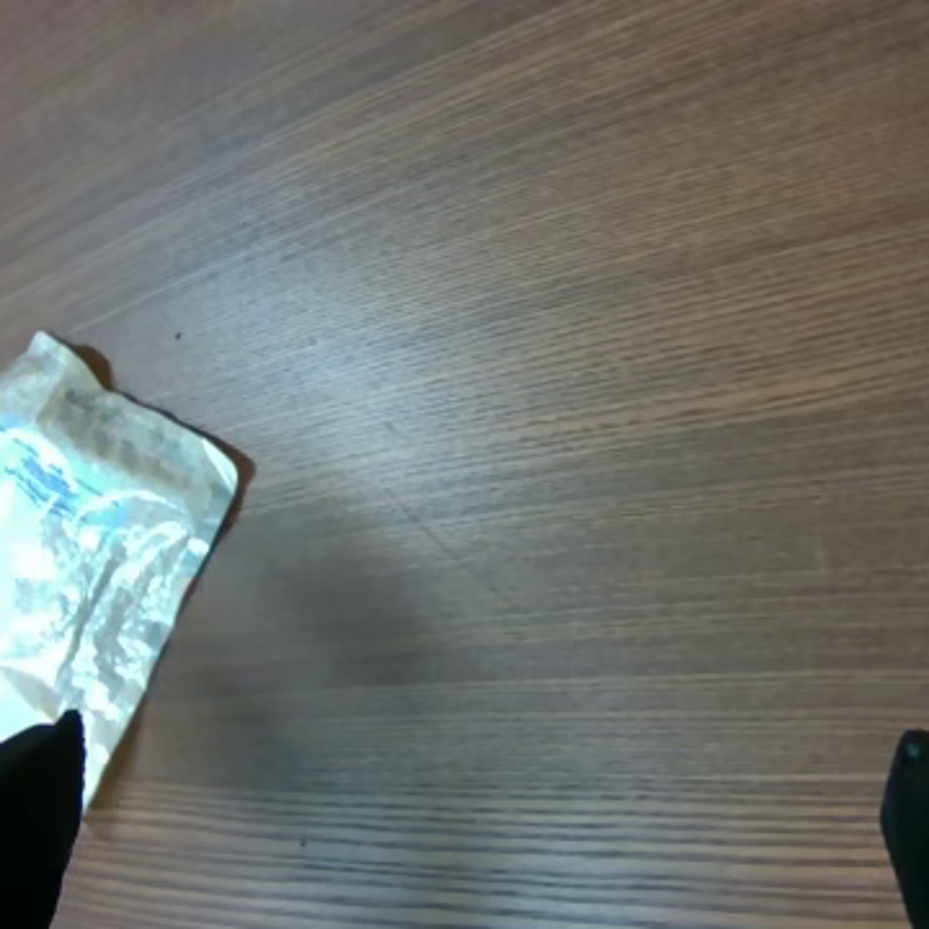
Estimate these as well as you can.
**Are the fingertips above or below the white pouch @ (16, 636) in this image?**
below

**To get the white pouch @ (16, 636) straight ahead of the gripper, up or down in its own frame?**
down

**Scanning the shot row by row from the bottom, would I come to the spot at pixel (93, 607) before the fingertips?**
no

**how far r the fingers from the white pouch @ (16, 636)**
about 14.9 in

